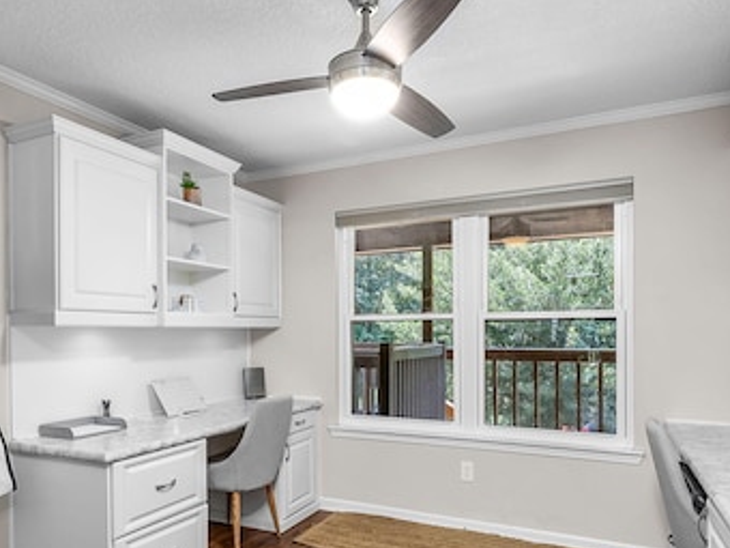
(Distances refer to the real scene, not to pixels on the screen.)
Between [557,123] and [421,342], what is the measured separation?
1560 mm

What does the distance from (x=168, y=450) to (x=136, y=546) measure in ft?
1.45

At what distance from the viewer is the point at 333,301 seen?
4087mm

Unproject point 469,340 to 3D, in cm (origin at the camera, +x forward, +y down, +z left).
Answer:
(376, 45, -65)

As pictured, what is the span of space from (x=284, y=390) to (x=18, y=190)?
224cm

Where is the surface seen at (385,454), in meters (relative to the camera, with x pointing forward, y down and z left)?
(3.83, 1.23, -0.13)

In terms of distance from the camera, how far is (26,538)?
2.46 metres

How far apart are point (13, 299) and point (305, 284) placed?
1.99m

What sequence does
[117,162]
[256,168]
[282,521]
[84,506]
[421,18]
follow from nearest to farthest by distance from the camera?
1. [421,18]
2. [84,506]
3. [117,162]
4. [282,521]
5. [256,168]

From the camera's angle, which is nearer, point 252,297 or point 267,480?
point 267,480

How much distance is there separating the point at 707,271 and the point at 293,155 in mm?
2562

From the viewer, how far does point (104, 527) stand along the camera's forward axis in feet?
7.44

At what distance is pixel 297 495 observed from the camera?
373 cm

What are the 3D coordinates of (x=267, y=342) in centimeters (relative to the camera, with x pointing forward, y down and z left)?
(429, 53, 75)

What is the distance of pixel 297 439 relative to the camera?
3.78 metres

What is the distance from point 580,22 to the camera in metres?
2.45

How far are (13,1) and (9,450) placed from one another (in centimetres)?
186

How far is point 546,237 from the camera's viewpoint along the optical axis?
144 inches

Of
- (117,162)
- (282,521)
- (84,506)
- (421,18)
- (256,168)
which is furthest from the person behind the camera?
(256,168)

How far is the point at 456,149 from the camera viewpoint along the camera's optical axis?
150 inches

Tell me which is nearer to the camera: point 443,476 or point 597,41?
point 597,41

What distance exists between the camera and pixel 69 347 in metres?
2.90

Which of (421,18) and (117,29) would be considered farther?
(117,29)
